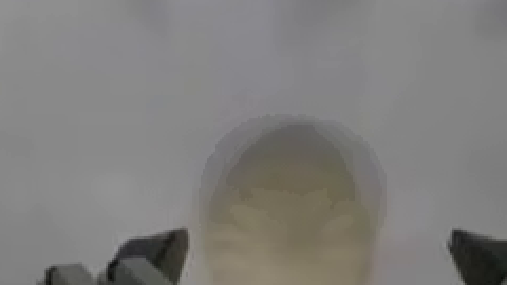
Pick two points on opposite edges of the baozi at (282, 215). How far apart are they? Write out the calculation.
Actual size ≈ 8.4 cm
Edge pixels: (203, 215), (377, 215)
Size in pixels = 377 − 203 = 174 px
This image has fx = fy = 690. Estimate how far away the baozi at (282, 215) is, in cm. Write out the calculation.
Distance = focal length × actual size ÷ size in pixels = 690 × 8.4 ÷ 174 = 33.3 cm
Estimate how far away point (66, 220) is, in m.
0.321
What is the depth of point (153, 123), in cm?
32.4
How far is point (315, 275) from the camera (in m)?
0.334
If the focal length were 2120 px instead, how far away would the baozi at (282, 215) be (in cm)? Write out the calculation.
Distance = focal length × actual size ÷ size in pixels = 2120 × 8.4 ÷ 174 = 102.3 cm
